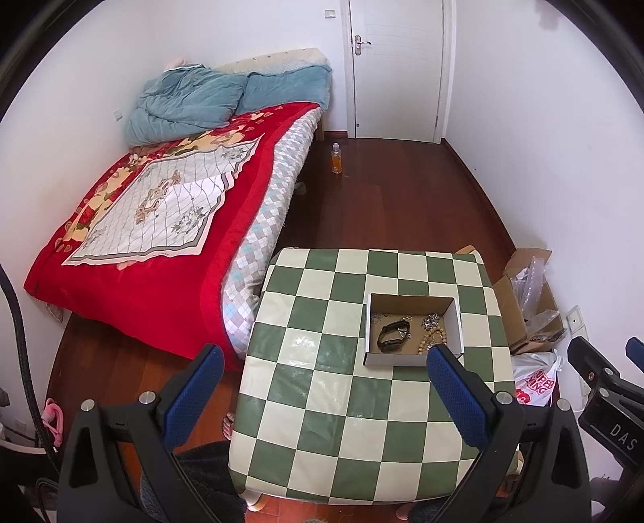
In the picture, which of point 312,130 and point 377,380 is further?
point 312,130

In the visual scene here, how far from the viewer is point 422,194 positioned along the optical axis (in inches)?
58.47

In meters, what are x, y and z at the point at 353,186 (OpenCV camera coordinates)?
(0.204, -0.580, 1.574)

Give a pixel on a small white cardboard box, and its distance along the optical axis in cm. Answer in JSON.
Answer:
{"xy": [411, 359], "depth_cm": 39.3}

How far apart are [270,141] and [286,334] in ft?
2.974

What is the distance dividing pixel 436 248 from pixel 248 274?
99.1 centimetres

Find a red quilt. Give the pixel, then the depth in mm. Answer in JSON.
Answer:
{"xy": [153, 225], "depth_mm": 723}

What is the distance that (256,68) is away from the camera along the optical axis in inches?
58.74

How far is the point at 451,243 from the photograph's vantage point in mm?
1212

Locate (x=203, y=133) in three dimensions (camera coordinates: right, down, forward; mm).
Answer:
(-831, -969, 1369)

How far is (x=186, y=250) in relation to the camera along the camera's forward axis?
1.900 feet

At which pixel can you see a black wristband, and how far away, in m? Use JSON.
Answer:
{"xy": [392, 332], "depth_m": 0.476}

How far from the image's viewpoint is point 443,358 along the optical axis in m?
0.095

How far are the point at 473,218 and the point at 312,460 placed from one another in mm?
1542

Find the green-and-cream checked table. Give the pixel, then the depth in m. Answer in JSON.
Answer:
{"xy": [322, 406], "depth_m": 0.398}

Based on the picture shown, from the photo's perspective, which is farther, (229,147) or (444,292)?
(229,147)

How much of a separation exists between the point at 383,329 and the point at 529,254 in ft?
2.636

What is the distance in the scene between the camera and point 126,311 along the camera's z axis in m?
0.592

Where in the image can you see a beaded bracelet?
[432,337]

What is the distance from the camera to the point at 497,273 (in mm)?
1066

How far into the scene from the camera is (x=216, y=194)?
75.4cm

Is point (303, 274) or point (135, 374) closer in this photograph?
point (303, 274)
